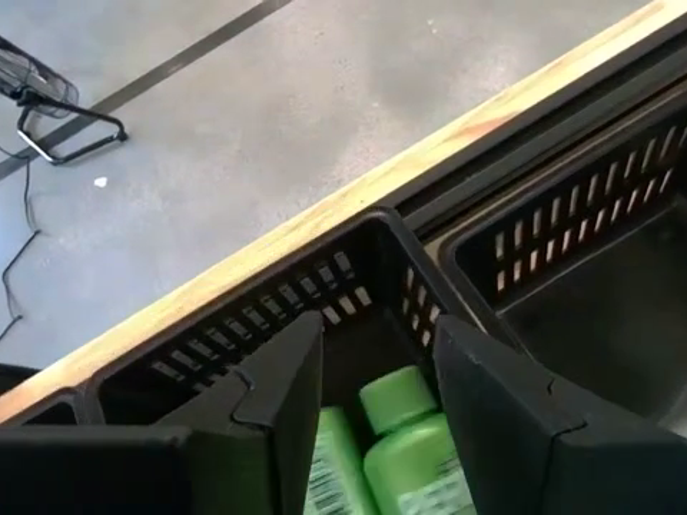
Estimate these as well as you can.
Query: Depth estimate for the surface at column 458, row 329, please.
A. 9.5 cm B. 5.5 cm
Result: A. 9.5 cm
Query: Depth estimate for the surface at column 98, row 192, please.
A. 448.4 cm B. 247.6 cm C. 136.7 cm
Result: C. 136.7 cm
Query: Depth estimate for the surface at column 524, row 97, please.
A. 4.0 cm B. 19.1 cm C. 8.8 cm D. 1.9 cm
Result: B. 19.1 cm
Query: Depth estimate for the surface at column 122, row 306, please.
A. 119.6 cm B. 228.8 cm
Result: A. 119.6 cm
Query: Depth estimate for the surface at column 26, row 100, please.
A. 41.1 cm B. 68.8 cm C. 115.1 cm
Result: C. 115.1 cm
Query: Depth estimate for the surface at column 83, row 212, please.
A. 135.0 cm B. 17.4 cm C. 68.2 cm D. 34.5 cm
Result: A. 135.0 cm
